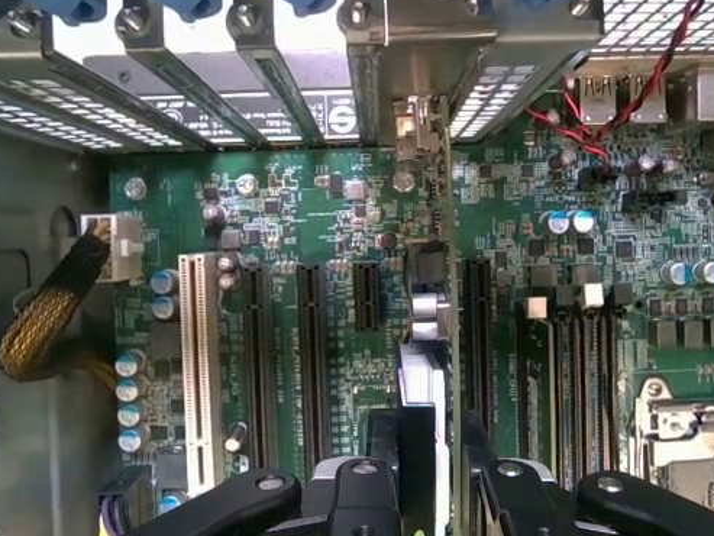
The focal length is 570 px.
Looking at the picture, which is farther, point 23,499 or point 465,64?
point 23,499

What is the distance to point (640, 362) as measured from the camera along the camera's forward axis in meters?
0.212

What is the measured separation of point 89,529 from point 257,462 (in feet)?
0.203

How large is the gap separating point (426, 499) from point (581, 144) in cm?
13.8

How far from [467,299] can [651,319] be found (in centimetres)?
7.1

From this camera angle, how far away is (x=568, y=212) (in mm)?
208

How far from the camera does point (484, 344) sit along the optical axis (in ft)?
0.688

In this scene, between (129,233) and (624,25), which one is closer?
(624,25)

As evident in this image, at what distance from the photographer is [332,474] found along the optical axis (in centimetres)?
11.9

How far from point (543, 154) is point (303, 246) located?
9.6cm

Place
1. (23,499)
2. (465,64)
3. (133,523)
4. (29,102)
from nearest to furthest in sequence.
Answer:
(465,64) → (29,102) → (23,499) → (133,523)

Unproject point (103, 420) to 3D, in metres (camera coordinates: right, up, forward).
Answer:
(-0.093, -0.056, 0.214)

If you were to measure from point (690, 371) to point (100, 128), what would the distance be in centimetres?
22.1

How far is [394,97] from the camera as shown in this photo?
145mm

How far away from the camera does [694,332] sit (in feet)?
0.670

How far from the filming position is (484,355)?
210 millimetres

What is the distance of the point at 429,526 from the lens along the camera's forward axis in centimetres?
14.2

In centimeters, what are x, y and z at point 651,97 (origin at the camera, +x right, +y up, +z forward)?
(10.2, 5.9, 19.1)

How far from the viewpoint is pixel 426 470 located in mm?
137

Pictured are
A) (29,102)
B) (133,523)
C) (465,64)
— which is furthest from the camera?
(133,523)

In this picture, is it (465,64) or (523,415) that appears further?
(523,415)

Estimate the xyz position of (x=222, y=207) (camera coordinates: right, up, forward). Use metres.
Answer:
(-0.049, 0.022, 0.212)

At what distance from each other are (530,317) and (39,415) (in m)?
0.168
